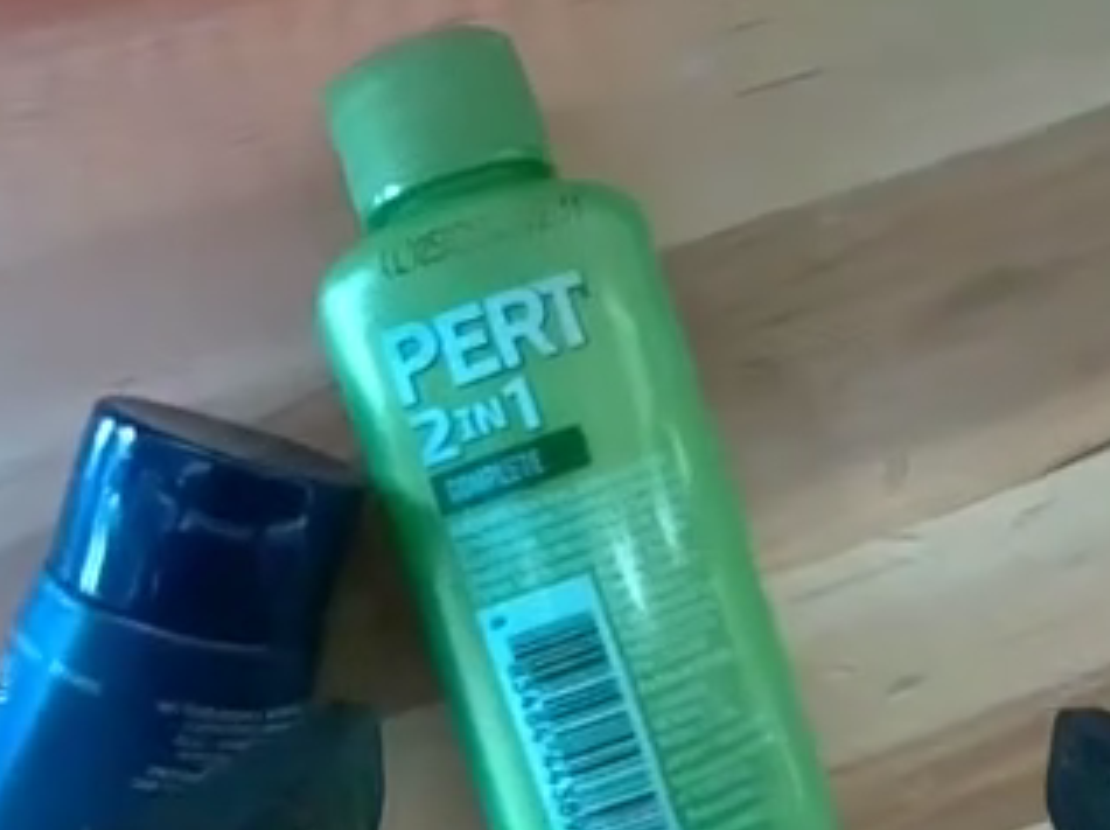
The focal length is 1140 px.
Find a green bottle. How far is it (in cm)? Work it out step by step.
Position in the image: (569, 558)
Endpoints: (394, 532), (713, 425)
Apparent size = √((713 − 394)² + (532 − 425)²) = 336 px
Real size ≈ 3.5 cm
Distance = focal length × real size / apparent size = 1140 × 3.5 / 336 = 11.9 cm
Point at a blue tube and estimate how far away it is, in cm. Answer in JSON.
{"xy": [127, 642], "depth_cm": 10.7}
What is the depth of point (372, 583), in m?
0.13
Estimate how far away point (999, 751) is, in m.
0.15
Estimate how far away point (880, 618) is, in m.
0.14
